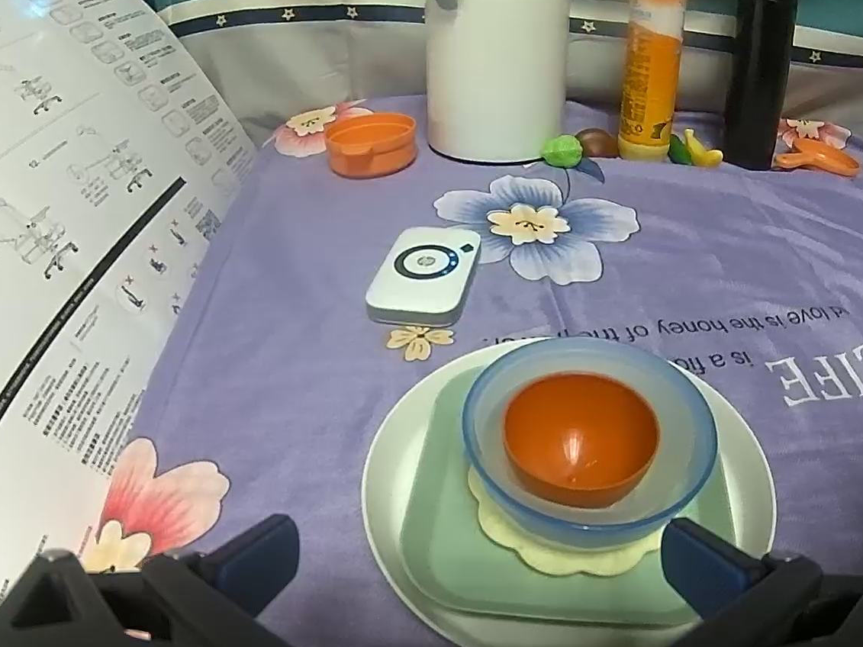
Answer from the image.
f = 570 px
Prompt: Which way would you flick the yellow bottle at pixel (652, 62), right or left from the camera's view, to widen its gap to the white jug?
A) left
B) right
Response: B

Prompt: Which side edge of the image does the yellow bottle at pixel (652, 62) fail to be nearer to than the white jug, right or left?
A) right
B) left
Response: B

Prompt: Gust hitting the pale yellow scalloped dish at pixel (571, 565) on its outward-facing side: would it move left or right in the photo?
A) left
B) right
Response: A

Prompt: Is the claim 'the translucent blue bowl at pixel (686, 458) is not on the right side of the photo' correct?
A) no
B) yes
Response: A

